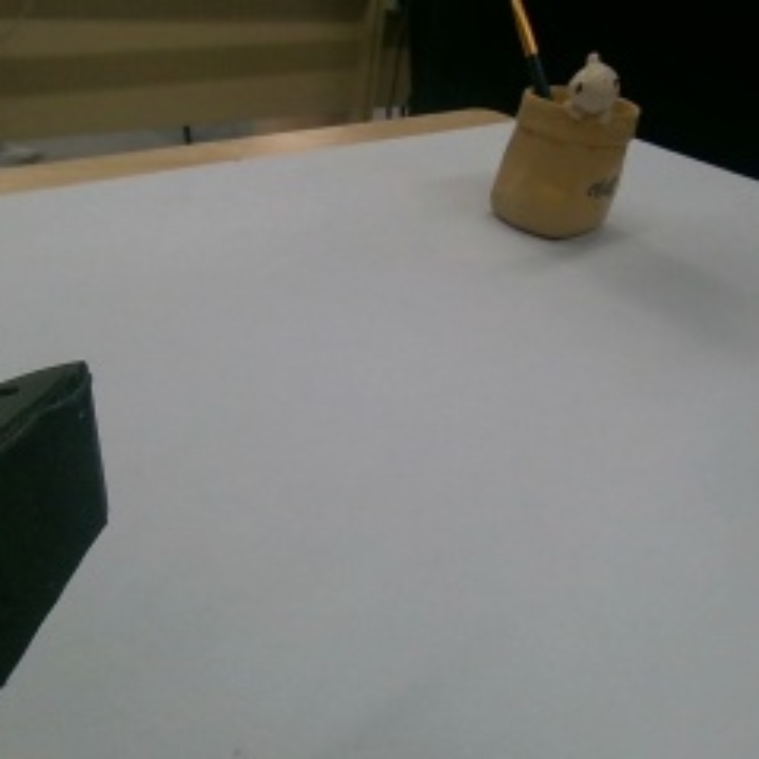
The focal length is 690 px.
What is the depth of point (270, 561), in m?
0.204
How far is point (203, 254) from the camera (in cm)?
36.4
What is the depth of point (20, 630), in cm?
7.3
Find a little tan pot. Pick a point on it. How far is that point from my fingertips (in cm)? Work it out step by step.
Where the fingertips would meet: pixel (430, 391), depth ≈ 11.2 cm
Little tan pot: pixel (564, 162), depth ≈ 40.8 cm
Forward = object depth − fingertip depth = 40.8 − 11.2 = 29.6 cm
Right of the fingertips ≈ 10.6 cm
Down from the fingertips ≈ -13.1 cm
Distance = √(forward² + right² + down²) = √(29.6² + 10.6² + (-13.1)²) = 34.1 cm
